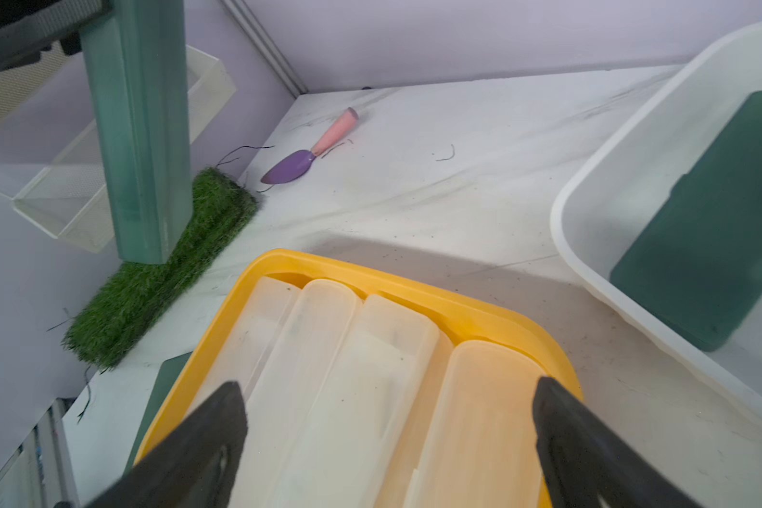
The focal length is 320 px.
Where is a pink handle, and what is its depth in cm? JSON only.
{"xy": [346, 121], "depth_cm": 53.9}
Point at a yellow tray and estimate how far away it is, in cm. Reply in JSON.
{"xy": [467, 318], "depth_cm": 24.4}
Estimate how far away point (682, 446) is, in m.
0.200
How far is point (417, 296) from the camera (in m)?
0.266
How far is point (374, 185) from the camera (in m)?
0.467
